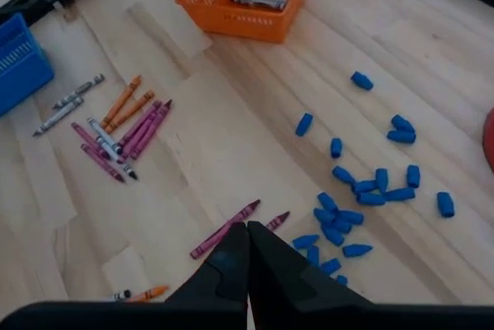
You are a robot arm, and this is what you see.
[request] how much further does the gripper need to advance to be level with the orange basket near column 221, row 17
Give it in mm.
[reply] About 357mm along the axis.
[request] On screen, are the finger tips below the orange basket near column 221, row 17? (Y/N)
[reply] Y.
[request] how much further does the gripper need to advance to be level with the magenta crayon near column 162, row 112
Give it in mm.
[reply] About 323mm along the axis.
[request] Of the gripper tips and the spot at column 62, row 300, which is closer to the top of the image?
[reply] The gripper tips are closer to the top edge than the spot at column 62, row 300.
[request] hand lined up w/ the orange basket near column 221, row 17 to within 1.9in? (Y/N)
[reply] N
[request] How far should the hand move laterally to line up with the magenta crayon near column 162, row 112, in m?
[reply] 0.078m to the left to line up with the magenta crayon near column 162, row 112.
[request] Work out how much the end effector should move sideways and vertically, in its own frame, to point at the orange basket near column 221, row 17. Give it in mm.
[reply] The in-plane displacement from the gripper axis to the orange basket near column 221, row 17 amounts to 1mm to the left and 104mm up.
